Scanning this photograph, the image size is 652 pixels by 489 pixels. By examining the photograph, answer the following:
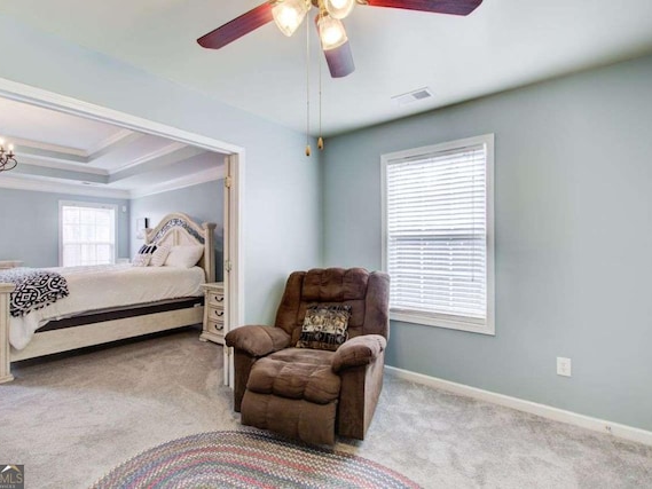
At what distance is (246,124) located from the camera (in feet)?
9.46

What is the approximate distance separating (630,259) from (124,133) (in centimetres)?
515

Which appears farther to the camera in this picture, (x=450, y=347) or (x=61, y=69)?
(x=450, y=347)

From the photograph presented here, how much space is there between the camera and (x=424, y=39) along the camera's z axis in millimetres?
1887

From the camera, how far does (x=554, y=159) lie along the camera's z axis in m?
2.38

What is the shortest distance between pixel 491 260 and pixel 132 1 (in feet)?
9.21

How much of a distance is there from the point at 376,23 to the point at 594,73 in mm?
1607

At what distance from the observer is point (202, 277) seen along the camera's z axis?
481cm

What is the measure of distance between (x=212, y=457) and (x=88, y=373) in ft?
6.74

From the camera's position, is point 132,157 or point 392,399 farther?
point 132,157

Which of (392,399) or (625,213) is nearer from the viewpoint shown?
(625,213)

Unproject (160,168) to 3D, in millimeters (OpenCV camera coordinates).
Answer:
(-2559, -1172, 4990)

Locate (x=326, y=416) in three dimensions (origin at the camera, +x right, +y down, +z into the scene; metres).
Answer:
(0.00, 0.98, 1.87)

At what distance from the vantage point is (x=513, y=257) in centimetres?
254

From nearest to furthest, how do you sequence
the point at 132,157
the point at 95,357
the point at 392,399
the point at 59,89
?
the point at 59,89
the point at 392,399
the point at 95,357
the point at 132,157

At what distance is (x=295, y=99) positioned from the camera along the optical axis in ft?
8.62

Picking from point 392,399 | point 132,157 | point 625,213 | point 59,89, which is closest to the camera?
point 59,89

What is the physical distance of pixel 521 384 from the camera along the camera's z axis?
2.50 metres

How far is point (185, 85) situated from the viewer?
240cm

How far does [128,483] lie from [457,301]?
8.30ft

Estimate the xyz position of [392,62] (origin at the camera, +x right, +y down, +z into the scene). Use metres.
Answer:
(0.43, -1.18, 2.12)

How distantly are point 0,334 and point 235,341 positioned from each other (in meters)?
2.45

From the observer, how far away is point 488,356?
2.64 meters
